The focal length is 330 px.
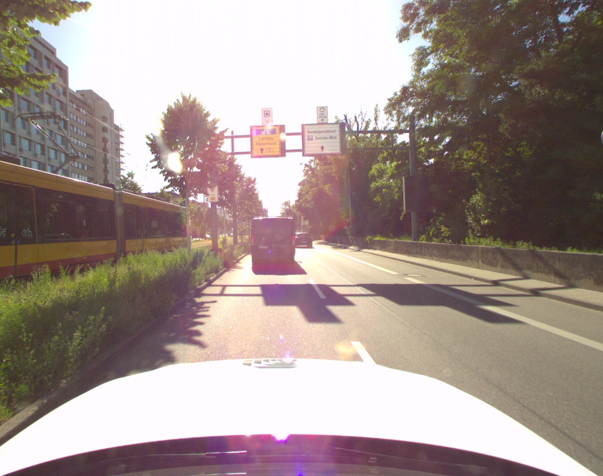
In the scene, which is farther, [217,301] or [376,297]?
[376,297]

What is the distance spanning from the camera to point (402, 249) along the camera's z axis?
19.5 metres

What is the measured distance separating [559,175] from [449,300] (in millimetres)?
6716

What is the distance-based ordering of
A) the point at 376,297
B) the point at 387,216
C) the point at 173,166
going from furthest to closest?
the point at 387,216 > the point at 173,166 > the point at 376,297

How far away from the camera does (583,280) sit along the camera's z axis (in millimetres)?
8486

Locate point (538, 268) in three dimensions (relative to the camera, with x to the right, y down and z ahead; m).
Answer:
(6.34, 0.80, 9.82)

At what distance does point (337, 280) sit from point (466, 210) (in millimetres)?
7522

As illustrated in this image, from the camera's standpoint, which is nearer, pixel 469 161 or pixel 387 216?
pixel 469 161

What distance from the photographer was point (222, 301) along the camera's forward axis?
23.2 ft

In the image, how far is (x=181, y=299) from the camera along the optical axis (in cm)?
668

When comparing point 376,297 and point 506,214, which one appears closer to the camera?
point 376,297

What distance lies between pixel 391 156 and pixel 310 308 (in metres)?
16.7

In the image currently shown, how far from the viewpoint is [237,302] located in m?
7.01

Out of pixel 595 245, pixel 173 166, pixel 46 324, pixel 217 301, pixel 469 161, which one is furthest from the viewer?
pixel 469 161

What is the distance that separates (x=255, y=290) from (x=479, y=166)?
624 inches

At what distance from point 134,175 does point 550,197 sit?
32.8 m

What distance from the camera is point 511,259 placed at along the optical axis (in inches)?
427

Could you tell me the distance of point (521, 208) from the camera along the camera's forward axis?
13.0 m

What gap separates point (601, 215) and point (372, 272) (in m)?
6.19

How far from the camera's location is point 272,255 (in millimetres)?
14512

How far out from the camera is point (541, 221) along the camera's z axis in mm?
12380

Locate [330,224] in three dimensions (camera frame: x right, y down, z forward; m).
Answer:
(3.85, -1.98, 48.67)

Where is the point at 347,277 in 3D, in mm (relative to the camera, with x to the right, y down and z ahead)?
(1369, 1229, 10724)
